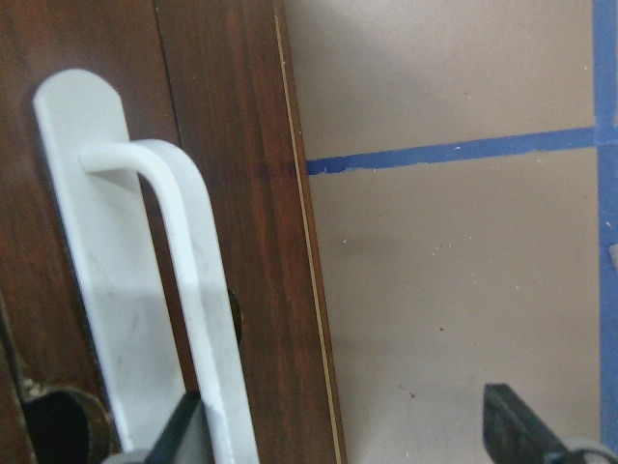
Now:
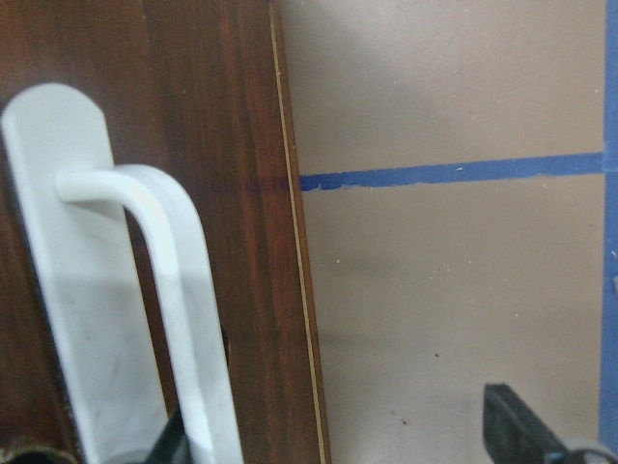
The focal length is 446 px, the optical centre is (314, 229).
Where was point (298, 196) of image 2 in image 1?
[306, 180]
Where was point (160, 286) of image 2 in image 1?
[174, 244]
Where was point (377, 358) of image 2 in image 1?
[384, 333]
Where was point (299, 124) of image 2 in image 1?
[305, 111]
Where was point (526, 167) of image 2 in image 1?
[521, 144]
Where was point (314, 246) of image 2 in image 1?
[322, 228]
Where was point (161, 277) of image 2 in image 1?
[172, 234]
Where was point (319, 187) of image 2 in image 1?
[325, 170]
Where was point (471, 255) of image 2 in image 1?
[471, 231]
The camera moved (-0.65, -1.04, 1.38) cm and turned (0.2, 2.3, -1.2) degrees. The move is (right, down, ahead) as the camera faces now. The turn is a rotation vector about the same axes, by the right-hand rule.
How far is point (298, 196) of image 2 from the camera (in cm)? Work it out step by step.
Match in image 1: (306, 180)
Lens distortion: small
With the camera's turn undone = (306, 180) rotated by (-0.2, -2.3, 1.2) degrees = (289, 181)
Shift in y = 181 - 196 = -15 px
Pixels from centre = 181 - 229 = -48 px
Depth = (focal length * move down - pixels from centre * move ahead) / shift = (446 * (-1.04) - (-48) * 1.38) / (-15) = (-463.84 - (-66.24)) / (-15) = -397.6 / (-15) = 26.5 cm
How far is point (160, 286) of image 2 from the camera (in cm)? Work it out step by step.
Match in image 1: (174, 244)
Lens distortion: small
With the camera's turn undone = (174, 244) rotated by (-0.2, -2.3, 1.2) degrees = (154, 243)
Shift in y = 243 - 286 = -43 px
Pixels from centre = 243 - 229 = 14 px
Depth = (focal length * move down - pixels from centre * move ahead) / shift = (446 * (-1.04) - 14 * 1.38) / (-43) = (-463.84 - 19.32) / (-43) = -483.16 / (-43) = 11.2 cm
